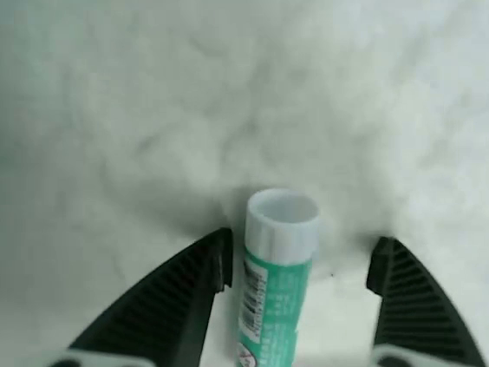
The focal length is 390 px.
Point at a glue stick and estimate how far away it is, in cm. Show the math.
Location: (281, 216)
Endpoints: (243, 292), (304, 297)
Size in pixels = sqrt((304 - 243)^2 + (297 - 292)^2) = 61 px
True size: about 1.9 cm
Depth = focal length * true size / size in pixels = 390 * 1.9 / 61 = 12.1 cm
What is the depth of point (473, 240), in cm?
12.9
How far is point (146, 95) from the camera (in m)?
0.11
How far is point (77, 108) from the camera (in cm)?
11.2
